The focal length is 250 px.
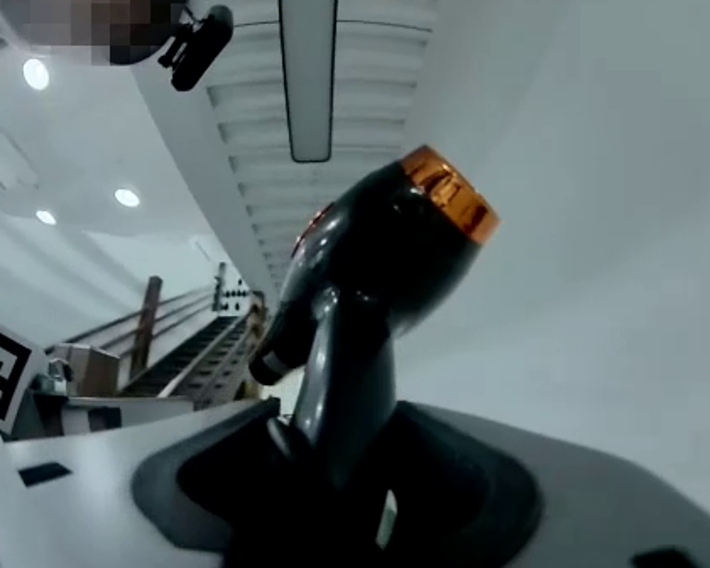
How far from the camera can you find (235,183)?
4.915 ft

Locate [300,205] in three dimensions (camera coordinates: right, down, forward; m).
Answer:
(-0.415, -0.599, 1.856)

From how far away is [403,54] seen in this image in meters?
0.94

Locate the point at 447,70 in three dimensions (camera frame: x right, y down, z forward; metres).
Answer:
(0.398, -0.881, 0.840)

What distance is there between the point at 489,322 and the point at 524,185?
43.1cm

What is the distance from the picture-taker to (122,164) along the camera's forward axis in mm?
2812

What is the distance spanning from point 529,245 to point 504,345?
0.30 m

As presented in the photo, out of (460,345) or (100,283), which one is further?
(100,283)

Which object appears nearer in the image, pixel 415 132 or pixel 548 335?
pixel 548 335

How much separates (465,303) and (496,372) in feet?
0.90

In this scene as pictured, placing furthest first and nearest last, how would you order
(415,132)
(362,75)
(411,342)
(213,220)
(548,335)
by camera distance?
(213,220) → (411,342) → (415,132) → (362,75) → (548,335)

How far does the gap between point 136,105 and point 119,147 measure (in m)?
0.84

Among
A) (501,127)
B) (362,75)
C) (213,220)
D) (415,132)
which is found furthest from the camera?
(213,220)

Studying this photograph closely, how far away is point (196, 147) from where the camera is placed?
1.18m

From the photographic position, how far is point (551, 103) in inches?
17.47

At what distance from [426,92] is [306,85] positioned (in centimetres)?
61.4

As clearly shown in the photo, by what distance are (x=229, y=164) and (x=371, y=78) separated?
3.136 feet

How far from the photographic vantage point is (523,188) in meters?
0.60

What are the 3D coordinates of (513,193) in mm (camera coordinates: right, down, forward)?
(448, -249, 638)

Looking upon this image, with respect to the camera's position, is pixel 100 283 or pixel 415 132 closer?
pixel 415 132

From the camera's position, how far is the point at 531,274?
60.1 centimetres

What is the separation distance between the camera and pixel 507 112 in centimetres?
59.2

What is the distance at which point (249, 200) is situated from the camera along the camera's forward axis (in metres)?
1.73
